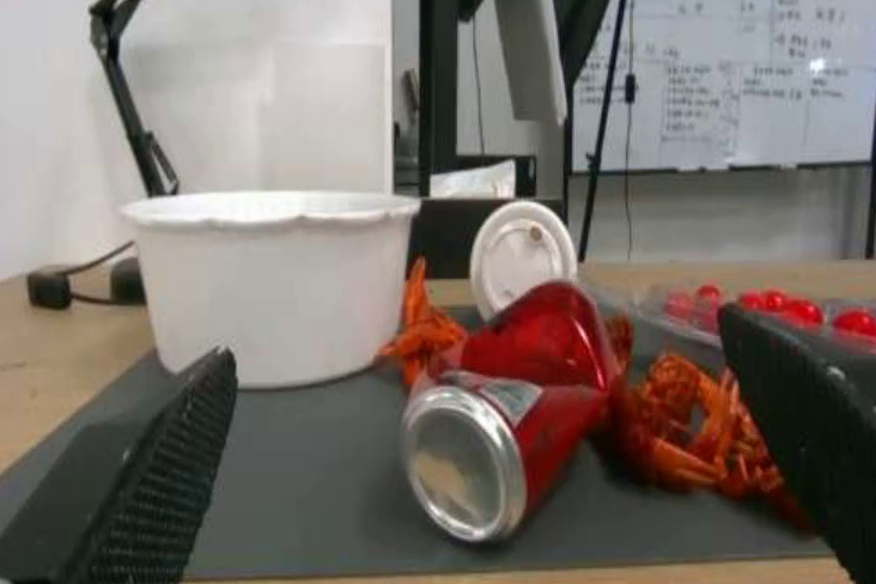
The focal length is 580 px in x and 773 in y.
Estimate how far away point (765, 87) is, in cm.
259.1
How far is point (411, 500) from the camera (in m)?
0.263
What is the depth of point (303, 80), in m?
0.763
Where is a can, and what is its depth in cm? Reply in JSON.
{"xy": [486, 442], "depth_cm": 20.6}
